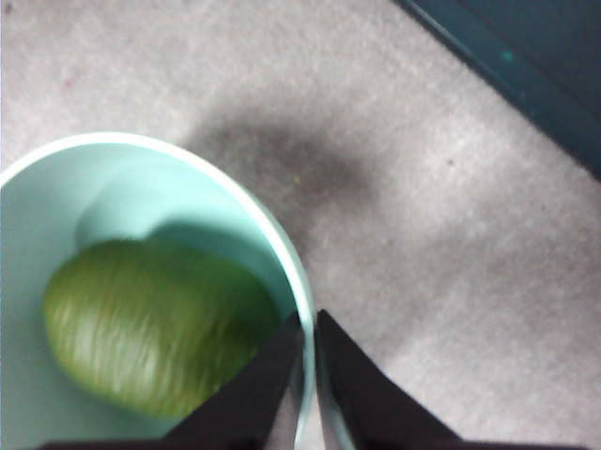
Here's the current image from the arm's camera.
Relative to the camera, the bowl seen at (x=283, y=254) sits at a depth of 0.108 metres.
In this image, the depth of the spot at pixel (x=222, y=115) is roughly 0.167 metres.
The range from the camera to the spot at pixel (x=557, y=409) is 0.151 metres.
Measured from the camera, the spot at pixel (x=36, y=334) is 0.148 metres away.
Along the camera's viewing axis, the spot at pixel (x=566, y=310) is 0.147 metres out.
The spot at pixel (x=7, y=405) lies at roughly 0.134 metres from the camera.
